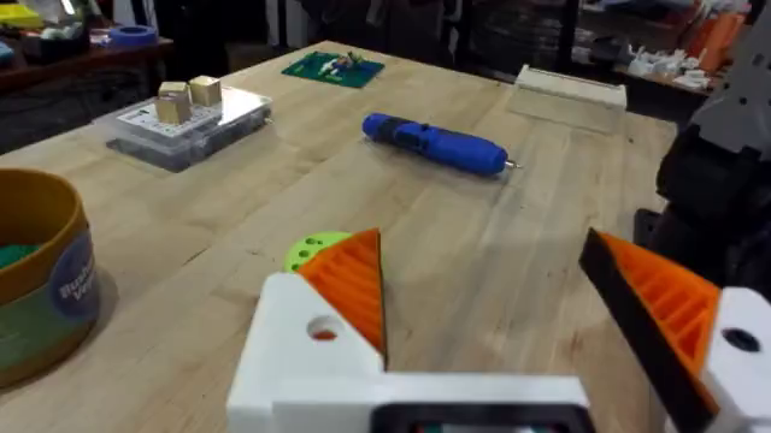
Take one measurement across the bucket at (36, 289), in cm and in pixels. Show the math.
Physical span ≈ 13.7 cm
Opposite edges: (50, 175), (50, 367)
Apparent span = 367 - 175 = 192 px
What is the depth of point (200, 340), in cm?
33.3
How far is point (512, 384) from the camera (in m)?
0.088
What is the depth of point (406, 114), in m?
0.729
